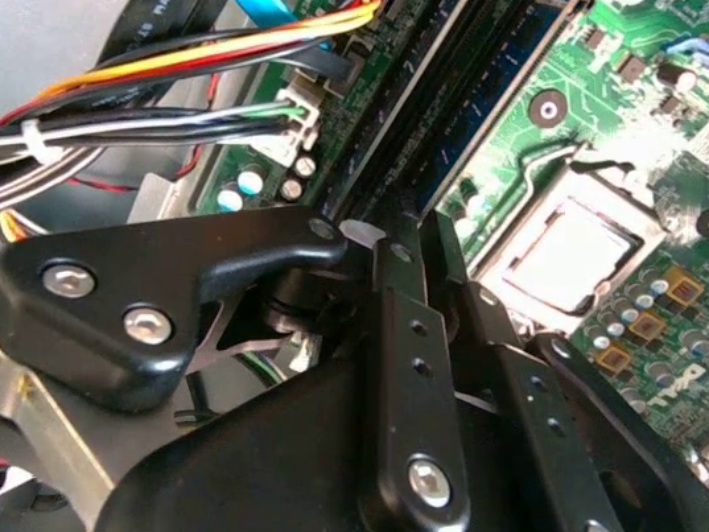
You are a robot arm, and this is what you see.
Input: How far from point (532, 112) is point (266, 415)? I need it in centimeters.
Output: Straight line: 13 centimeters.
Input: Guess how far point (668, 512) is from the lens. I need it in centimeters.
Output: I'd say 9 centimeters.
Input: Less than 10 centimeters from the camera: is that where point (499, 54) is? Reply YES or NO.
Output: NO
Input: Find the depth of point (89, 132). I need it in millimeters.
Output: Close to 112 millimeters.
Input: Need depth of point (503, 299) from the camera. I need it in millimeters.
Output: Maybe 189 millimeters.
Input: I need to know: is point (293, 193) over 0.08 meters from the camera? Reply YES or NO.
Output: YES
